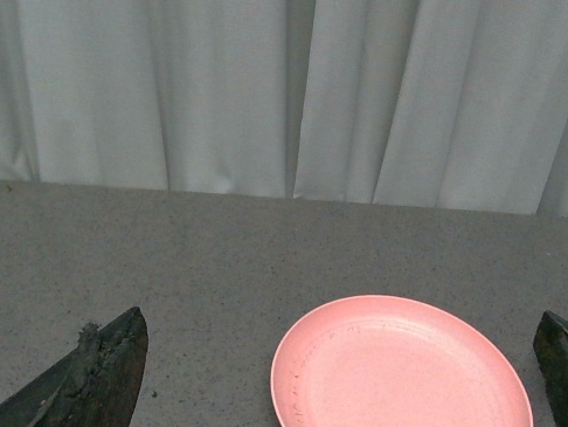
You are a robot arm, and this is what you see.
(1) Please tell me whether the spot at (42, 318) or the spot at (127, 184) is farther from the camera.
Solution: the spot at (127, 184)
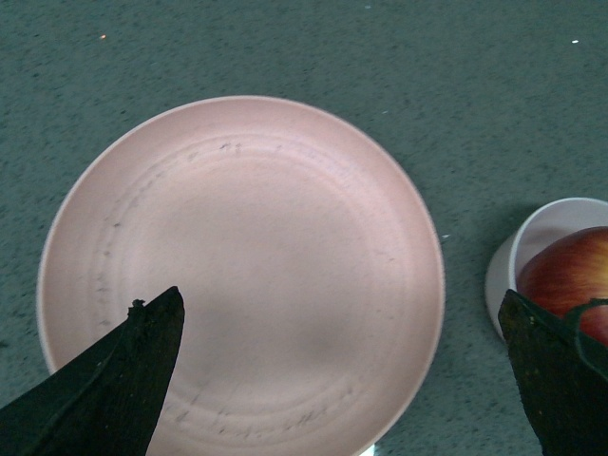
(2) Please tell me whether the spot at (16, 332) or the spot at (542, 430) is farther from the camera.
Solution: the spot at (16, 332)
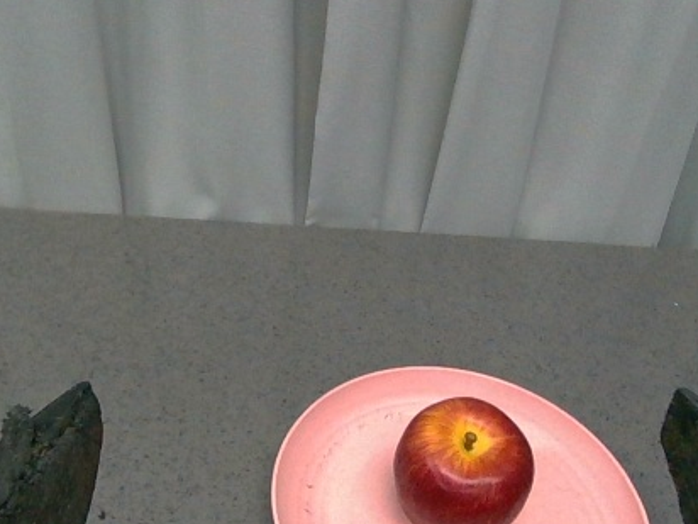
(3) Please tell me whether the spot at (620, 382) or the spot at (38, 239) is farther from the camera.
Solution: the spot at (38, 239)
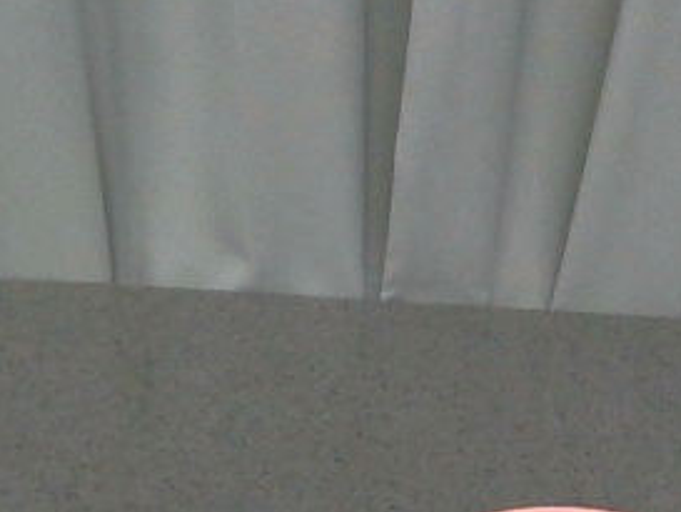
(4) Please tell me whether the spot at (492, 458) or the spot at (198, 275) is farther from the camera.
Solution: the spot at (198, 275)
